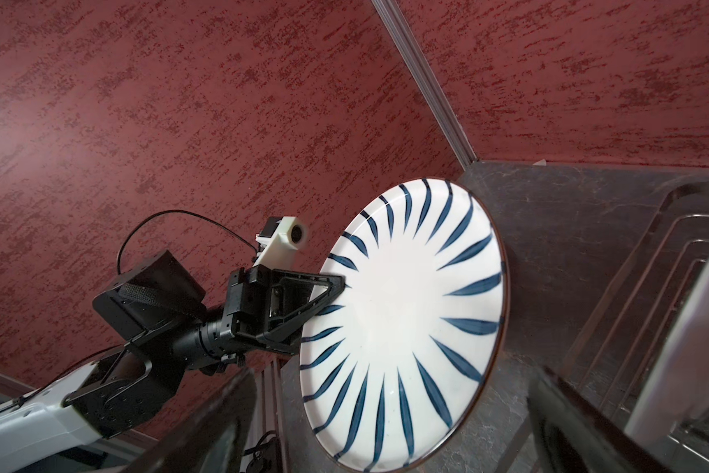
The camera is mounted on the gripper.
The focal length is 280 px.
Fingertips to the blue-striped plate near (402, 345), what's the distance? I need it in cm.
approx. 11.0 centimetres
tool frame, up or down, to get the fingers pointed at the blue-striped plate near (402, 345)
down
